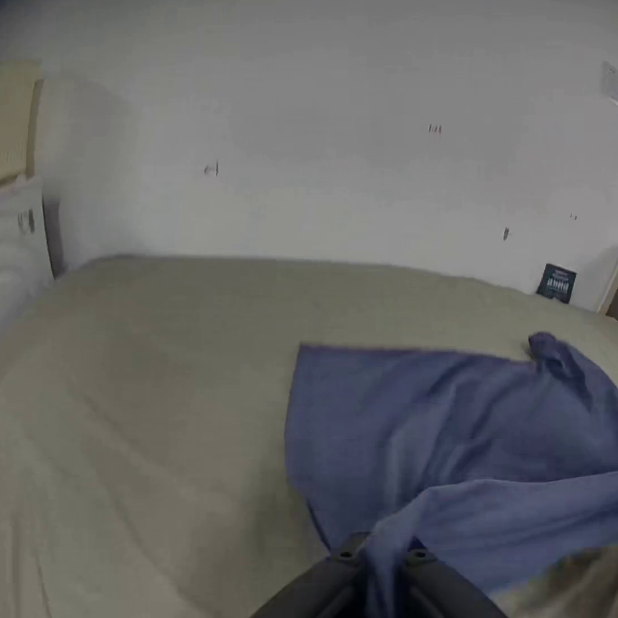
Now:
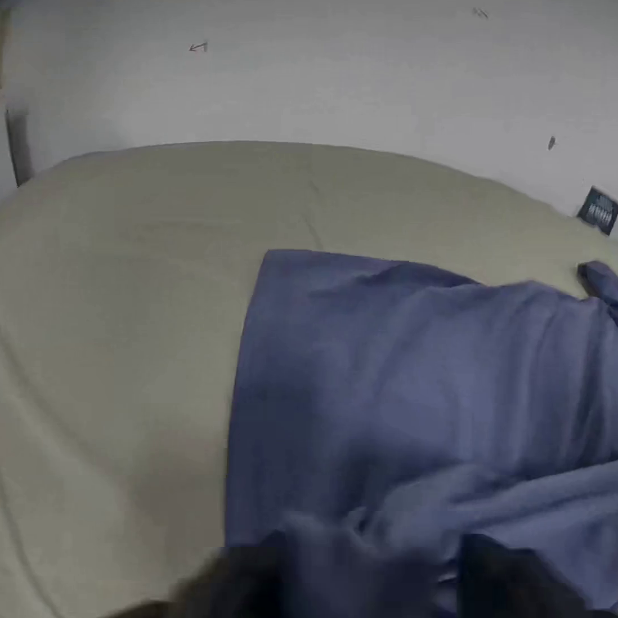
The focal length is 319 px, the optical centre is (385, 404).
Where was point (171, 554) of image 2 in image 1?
[254, 542]
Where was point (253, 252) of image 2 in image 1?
[283, 363]
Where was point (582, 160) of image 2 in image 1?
[534, 243]
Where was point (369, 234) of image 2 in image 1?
[361, 345]
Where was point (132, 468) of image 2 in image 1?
[224, 495]
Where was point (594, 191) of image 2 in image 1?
[550, 267]
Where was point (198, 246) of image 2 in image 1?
[243, 357]
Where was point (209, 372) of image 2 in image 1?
[268, 441]
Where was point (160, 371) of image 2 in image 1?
[235, 440]
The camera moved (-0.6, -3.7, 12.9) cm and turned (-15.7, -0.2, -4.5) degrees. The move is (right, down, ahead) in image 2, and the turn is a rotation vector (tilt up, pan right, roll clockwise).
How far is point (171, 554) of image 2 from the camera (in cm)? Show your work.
Match in image 1: (254, 542)
Lens distortion: too large to triangulate
Depth ~ 12.5 cm
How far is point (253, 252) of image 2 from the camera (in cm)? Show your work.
Match in image 1: (283, 363)
Lens distortion: too large to triangulate
Depth ~ 26.0 cm
